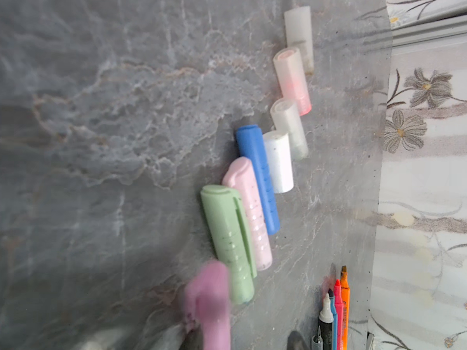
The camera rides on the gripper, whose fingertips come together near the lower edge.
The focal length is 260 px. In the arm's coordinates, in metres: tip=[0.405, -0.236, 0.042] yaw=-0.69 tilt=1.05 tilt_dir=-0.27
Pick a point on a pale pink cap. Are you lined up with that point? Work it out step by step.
Pale pink cap: at (288, 60)
Going straight down, the gripper lands at: (210, 325)
Error right in the image ≈ 0.067 m
Error up in the image ≈ 0.114 m
Image right, in the arm's axes = (cos(yaw), sin(yaw)) = (cos(-0.69), sin(-0.69)) = (0.771, -0.637)
Image up, in the arm's axes = (-sin(yaw), cos(yaw)) = (0.637, 0.771)
Move = error right · image right + error up · image up = 0.067 · (0.771, -0.637) + 0.114 · (0.637, 0.771) = (0.124, 0.045) m
New position = tip + move = (0.405, -0.236) + (0.124, 0.045) = (0.529, -0.191) m
Distance to move = √(0.124² + 0.045²) = 0.132 m
Lined up (within 0.02 m)? 0.132 ≥ 0.02, so no
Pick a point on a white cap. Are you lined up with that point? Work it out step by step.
White cap: at (285, 115)
Going straight down, the gripper lands at: (210, 325)
Error right in the image ≈ 0.065 m
Error up in the image ≈ 0.086 m
Image right, in the arm's axes = (cos(yaw), sin(yaw)) = (cos(-0.69), sin(-0.69)) = (0.771, -0.637)
Image up, in the arm's axes = (-sin(yaw), cos(yaw)) = (0.637, 0.771)
Move = error right · image right + error up · image up = 0.065 · (0.771, -0.637) + 0.086 · (0.637, 0.771) = (0.105, 0.025) m
New position = tip + move = (0.405, -0.236) + (0.105, 0.025) = (0.510, -0.211) m
Distance to move = √(0.105² + 0.025²) = 0.108 m
Lined up (within 0.02 m)? 0.108 ≥ 0.02, so no
